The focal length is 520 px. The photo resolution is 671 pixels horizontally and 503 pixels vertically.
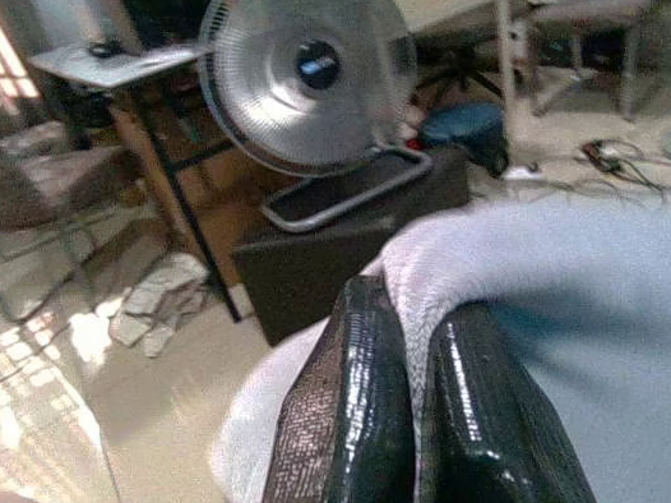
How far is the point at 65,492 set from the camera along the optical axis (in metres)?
1.045

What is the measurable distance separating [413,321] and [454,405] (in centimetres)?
1.4

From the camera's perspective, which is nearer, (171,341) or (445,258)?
(445,258)

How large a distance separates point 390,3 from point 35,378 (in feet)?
4.060

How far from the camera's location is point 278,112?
3.318 ft

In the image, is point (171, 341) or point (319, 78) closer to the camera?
point (319, 78)

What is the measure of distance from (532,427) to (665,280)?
2.32 inches

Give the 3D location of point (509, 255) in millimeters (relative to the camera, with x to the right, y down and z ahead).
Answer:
(29, 1, 86)

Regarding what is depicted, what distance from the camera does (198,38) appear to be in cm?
116.9

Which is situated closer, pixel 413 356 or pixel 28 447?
pixel 413 356

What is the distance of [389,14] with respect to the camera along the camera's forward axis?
101.9cm

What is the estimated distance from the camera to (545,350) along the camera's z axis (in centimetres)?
9.8

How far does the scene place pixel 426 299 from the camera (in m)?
0.077

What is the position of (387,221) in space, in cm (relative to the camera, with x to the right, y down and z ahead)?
(10.2, -5.9, 100.9)

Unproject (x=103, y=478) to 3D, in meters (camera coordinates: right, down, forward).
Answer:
(-0.451, 0.443, 1.048)

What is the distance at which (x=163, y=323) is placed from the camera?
4.514ft

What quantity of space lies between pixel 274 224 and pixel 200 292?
434 mm

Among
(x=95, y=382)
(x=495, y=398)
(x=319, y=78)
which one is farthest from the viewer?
(x=95, y=382)

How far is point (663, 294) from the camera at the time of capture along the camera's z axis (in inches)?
3.90

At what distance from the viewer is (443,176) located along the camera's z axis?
1135 millimetres

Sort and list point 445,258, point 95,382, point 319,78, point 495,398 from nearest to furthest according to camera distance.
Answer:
point 495,398, point 445,258, point 319,78, point 95,382

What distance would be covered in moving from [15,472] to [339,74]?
3.415 ft

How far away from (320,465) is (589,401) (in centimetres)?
6.3
